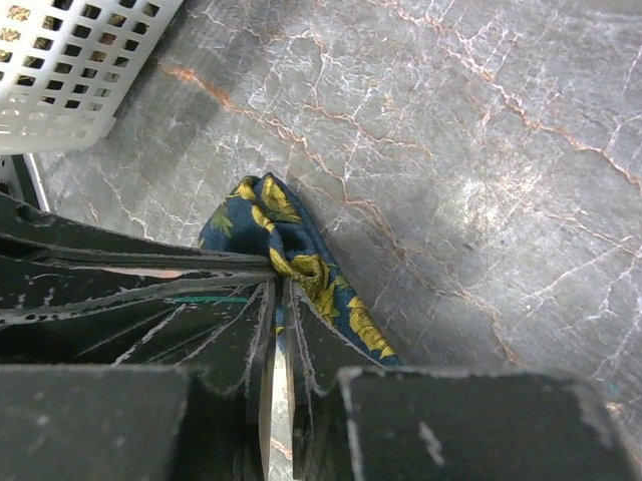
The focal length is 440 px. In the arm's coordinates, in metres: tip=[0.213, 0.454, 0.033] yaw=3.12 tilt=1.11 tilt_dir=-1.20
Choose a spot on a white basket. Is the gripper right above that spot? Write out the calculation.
White basket: at (0, 75)
Where the gripper would land: (316, 289)
Error right in the image ≈ -0.117 m
Error up in the image ≈ 0.092 m
Image right, in the arm's axes = (cos(yaw), sin(yaw)) = (cos(3.12), sin(3.12)) = (-1.000, 0.022)
Image up, in the arm's axes = (-sin(yaw), cos(yaw)) = (-0.022, -1.000)
Move = error right × image right + error up × image up = -0.117 × (-1.000, 0.022) + 0.092 × (-0.022, -1.000) = (0.115, -0.095) m
Goal = tip + move = (0.213, 0.454) + (0.115, -0.095) = (0.328, 0.359) m
Distance to move = √(0.115² + (-0.095)²) = 0.149 m
Lined up (within 0.02 m)? 0.149 ≥ 0.02, so no
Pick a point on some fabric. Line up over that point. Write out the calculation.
Fabric: at (258, 224)
Where the gripper would land: (316, 289)
Error right in the image ≈ -0.007 m
Error up in the image ≈ 0.023 m
Image right, in the arm's axes = (cos(yaw), sin(yaw)) = (cos(3.12), sin(3.12)) = (-1.000, 0.022)
Image up, in the arm's axes = (-sin(yaw), cos(yaw)) = (-0.022, -1.000)
Move = error right × image right + error up × image up = -0.007 × (-1.000, 0.022) + 0.023 × (-0.022, -1.000) = (0.006, -0.023) m
Goal = tip + move = (0.213, 0.454) + (0.006, -0.023) = (0.219, 0.431) m
Distance to move = √(0.006² + (-0.023)²) = 0.024 m
Lined up to begin with (within 0.02 m)? 0.024 ≥ 0.02, so no
